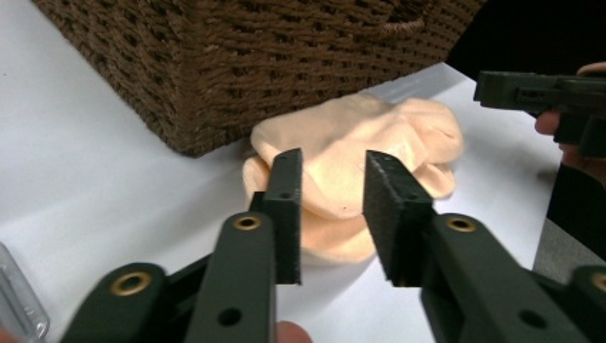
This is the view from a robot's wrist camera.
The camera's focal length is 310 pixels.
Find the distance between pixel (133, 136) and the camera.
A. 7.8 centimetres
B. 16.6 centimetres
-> B
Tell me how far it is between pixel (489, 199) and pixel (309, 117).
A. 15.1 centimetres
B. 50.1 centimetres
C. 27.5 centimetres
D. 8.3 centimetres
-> A
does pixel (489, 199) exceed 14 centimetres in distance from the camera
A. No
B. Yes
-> B
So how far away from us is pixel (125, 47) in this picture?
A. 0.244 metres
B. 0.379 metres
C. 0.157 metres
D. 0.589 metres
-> C
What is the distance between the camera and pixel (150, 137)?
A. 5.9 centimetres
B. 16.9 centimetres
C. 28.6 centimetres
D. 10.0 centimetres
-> B
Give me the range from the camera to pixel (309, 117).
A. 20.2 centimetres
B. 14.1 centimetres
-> A
